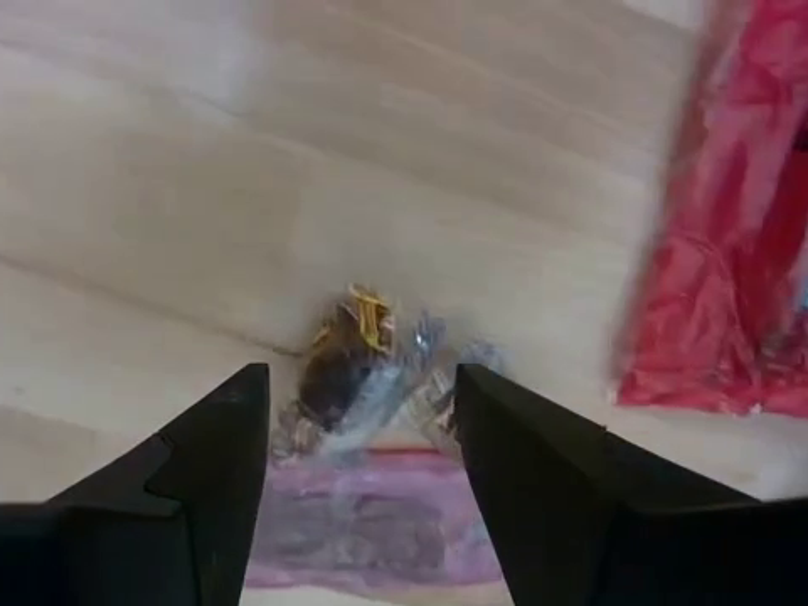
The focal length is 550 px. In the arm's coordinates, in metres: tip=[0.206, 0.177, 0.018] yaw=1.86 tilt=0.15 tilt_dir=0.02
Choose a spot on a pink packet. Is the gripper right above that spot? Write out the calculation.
Pink packet: at (361, 526)
Where the gripper would land: (373, 332)
Offset right in the image ≈ 0.000 m
Offset up in the image ≈ -0.068 m
Image right, in the arm's axes = (cos(yaw), sin(yaw)) = (cos(1.86), sin(1.86)) = (-0.285, 0.958)
Image up, in the arm's axes = (-sin(yaw), cos(yaw)) = (-0.958, -0.285)
Move = offset right * image right + offset up * image up = 0.000 * (-0.285, 0.958) + (-0.068) * (-0.958, -0.285) = (0.065, 0.019) m
New position = tip + move = (0.206, 0.177) + (0.065, 0.019) = (0.271, 0.196) m
Length of the move = sqrt(0.065^2 + 0.019^2) = 0.068 m
Lined up (within 0.02 m)? 0.068 >= 0.02, so no
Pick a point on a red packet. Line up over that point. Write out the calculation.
Red packet: at (765, 253)
Where the gripper would land: (373, 332)
Offset right in the image ≈ 0.085 m
Offset up in the image ≈ 0.022 m
Image right, in the arm's axes = (cos(yaw), sin(yaw)) = (cos(1.86), sin(1.86)) = (-0.285, 0.958)
Image up, in the arm's axes = (-sin(yaw), cos(yaw)) = (-0.958, -0.285)
Move = offset right * image right + offset up * image up = 0.085 * (-0.285, 0.958) + 0.022 * (-0.958, -0.285) = (-0.045, 0.075) m
New position = tip + move = (0.206, 0.177) + (-0.045, 0.075) = (0.161, 0.252) m
Length of the move = sqrt((-0.045)^2 + 0.075^2) = 0.087 m
Lined up to begin with (within 0.02 m)? 0.087 >= 0.02, so no
